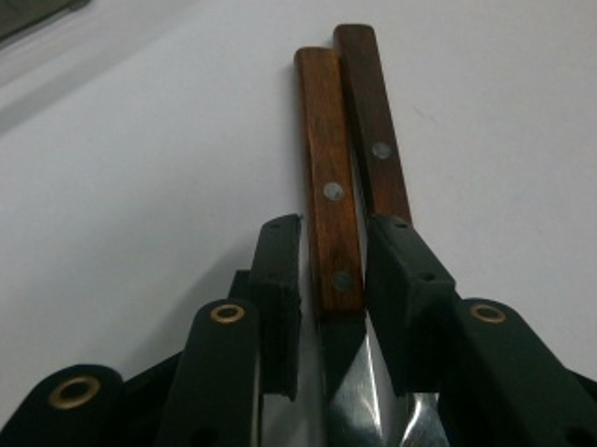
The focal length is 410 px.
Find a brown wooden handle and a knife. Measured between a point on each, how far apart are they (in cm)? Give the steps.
Brown wooden handle: pixel (334, 251), depth ≈ 9.6 cm
Knife: pixel (350, 410), depth ≈ 8.3 cm
Difference across the image ≈ 3.2 cm
Depth difference = 9.6 - 8.3 = 1.3 cm
Straight-line distance = sqrt(difference across the image^2 + depth difference^2) = sqrt(3.2^2 + 1.3^2) = 3.5 cm
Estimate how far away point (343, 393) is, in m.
0.085
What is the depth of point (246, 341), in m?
0.061
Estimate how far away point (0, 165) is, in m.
0.121
